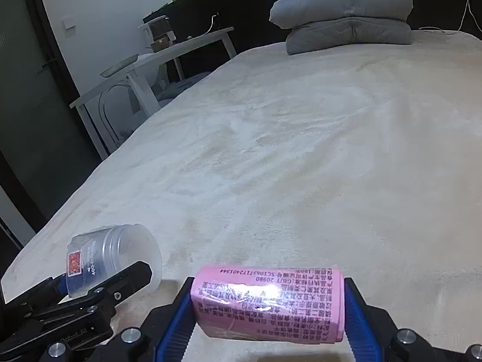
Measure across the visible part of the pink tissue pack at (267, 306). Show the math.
Real size ≈ 3.0 cm
Edges: (267, 341), (269, 268)
Size in pixels = sqrt((269 - 267)^2 + (341 - 268)^2) = 73 px
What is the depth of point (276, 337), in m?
0.10
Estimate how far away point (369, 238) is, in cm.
22.9
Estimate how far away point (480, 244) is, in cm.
18.2
